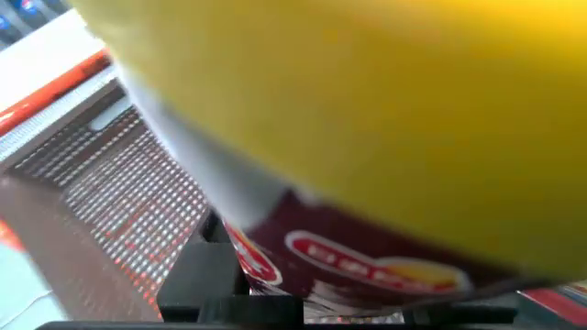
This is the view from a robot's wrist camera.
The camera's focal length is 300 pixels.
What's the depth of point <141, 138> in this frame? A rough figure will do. Point <141, 138> sits 0.41 meters from the camera.
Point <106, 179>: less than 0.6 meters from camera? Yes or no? Yes
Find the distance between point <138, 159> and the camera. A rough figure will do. The camera is separated from point <138, 159> by 0.40 meters.
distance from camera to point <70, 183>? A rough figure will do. Along the camera's viewing axis, point <70, 183> is 0.39 meters out.
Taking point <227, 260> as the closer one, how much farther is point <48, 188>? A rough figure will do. Seen from the camera, point <48, 188> lies further off than point <227, 260> by about 0.30 meters.
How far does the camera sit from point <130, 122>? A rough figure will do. Seen from the camera, point <130, 122> lies at a depth of 0.41 meters.
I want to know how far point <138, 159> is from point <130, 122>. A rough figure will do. Point <138, 159> and point <130, 122> are 0.06 meters apart.
